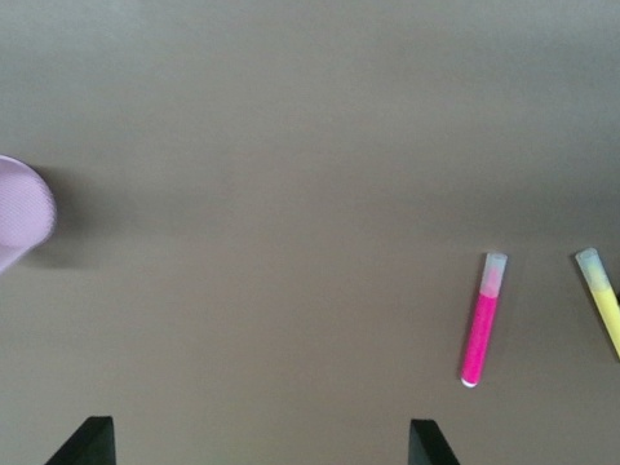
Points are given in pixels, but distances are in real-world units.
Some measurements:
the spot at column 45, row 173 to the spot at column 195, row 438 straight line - 30.4 centimetres.
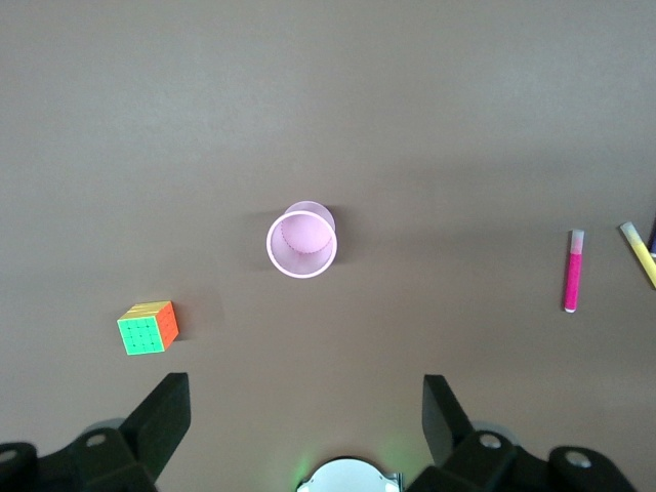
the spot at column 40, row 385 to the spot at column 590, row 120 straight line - 98.7 centimetres.
